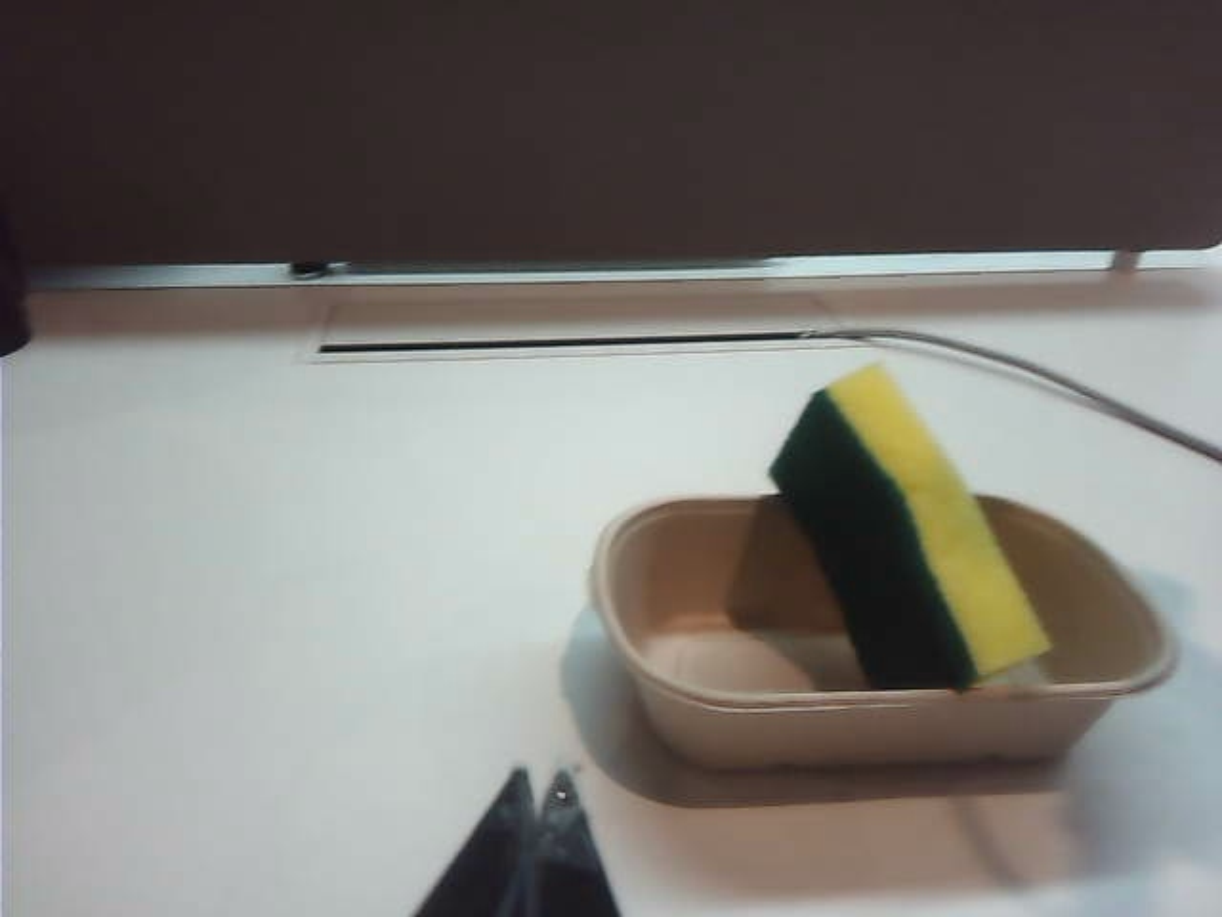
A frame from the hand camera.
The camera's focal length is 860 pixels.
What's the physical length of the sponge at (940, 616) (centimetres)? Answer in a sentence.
The longest measurement of the sponge at (940, 616) is around 10.1 centimeters.
